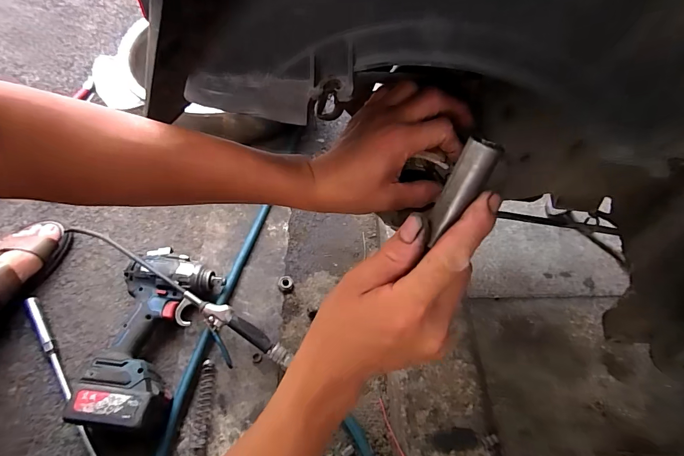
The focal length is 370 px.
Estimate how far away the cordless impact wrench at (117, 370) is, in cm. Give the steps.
Edges: (184, 254), (108, 428)
Physical size across the line of sight ~ 28.4 cm
Apparent size = sqrt((184 - 108)**2 + (428 - 254)**2) = 190 px
Depth = focal length * physical size / apparent size = 370 * 28.4 / 190 = 55.3 cm
